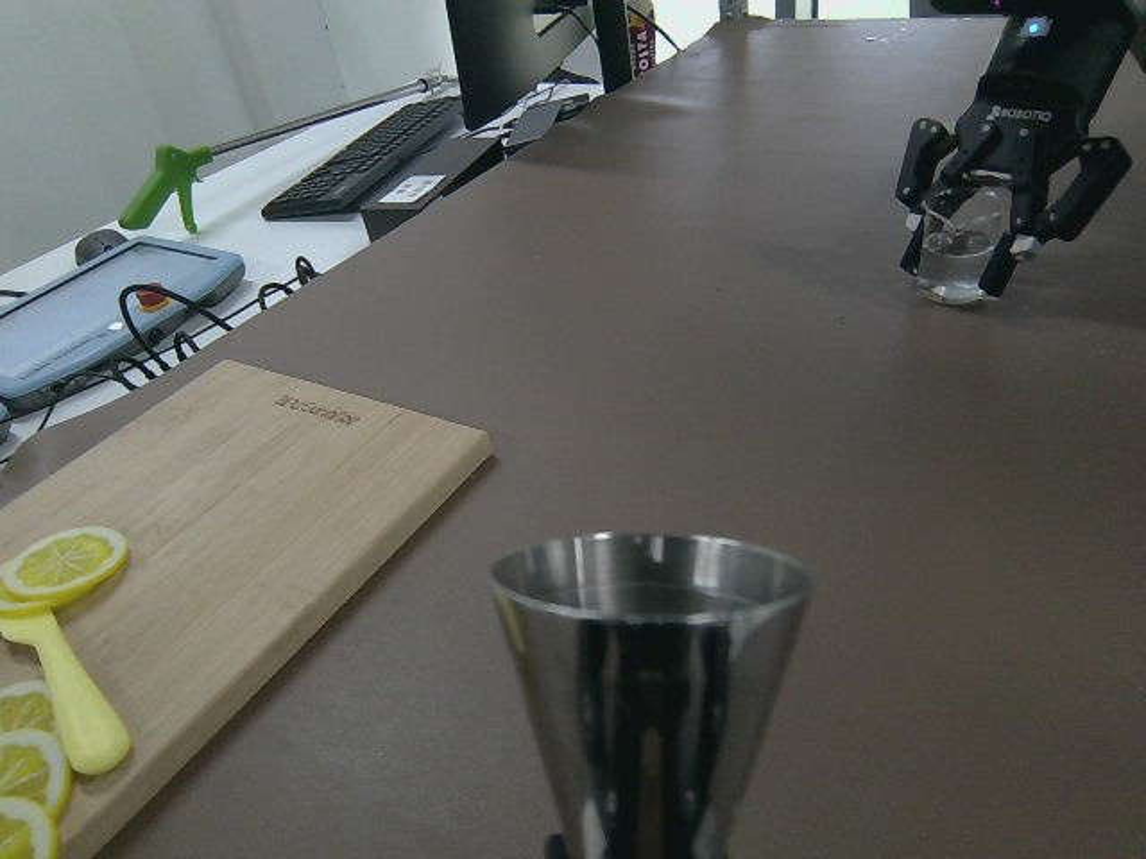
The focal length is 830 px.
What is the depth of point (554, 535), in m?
0.432
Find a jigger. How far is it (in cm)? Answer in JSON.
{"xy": [650, 643], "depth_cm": 10.1}
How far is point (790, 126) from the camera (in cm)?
87.3
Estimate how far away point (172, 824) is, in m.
0.331
